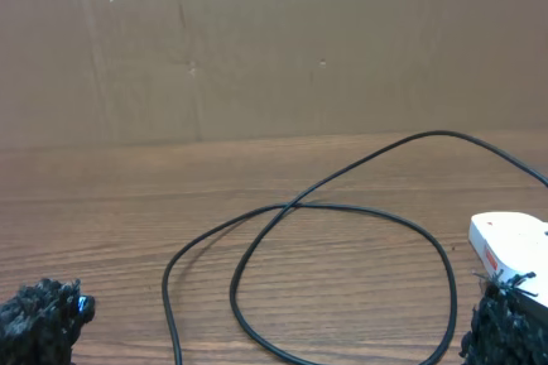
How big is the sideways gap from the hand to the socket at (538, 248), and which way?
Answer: Right 180 millimetres.
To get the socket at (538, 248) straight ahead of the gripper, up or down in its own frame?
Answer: Down.
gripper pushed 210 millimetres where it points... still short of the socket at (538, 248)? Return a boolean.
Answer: False
